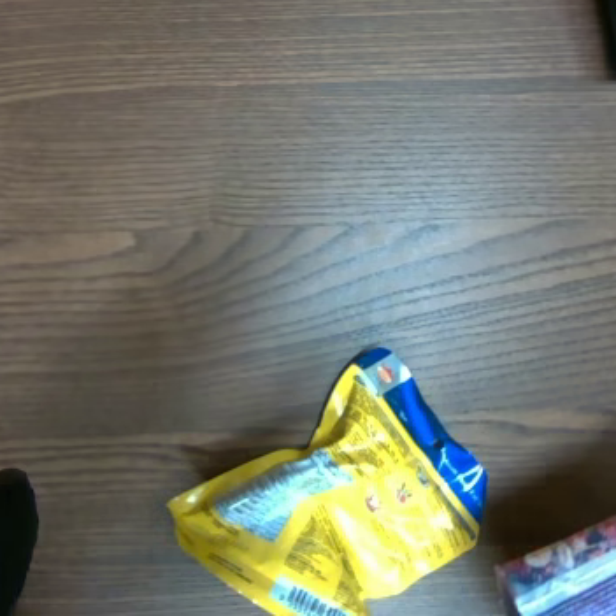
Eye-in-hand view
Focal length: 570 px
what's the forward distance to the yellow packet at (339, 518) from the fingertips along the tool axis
165mm.
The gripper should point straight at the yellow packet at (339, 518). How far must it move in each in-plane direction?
Right 10mm; down 180mm.
